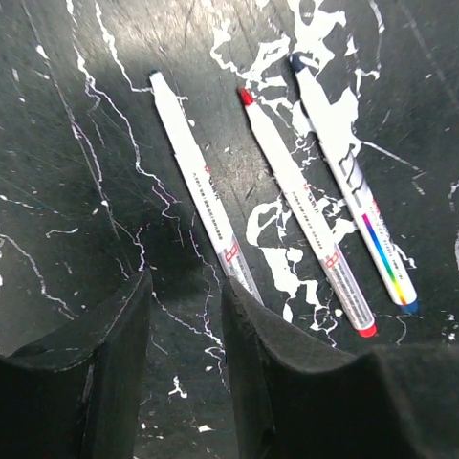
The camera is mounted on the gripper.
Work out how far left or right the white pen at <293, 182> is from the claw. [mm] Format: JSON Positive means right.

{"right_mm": 43}

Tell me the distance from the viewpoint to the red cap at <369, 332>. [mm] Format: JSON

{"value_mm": 184}

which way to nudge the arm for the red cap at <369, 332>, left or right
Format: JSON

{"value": "right"}

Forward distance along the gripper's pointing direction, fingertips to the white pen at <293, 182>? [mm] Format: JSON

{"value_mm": 32}

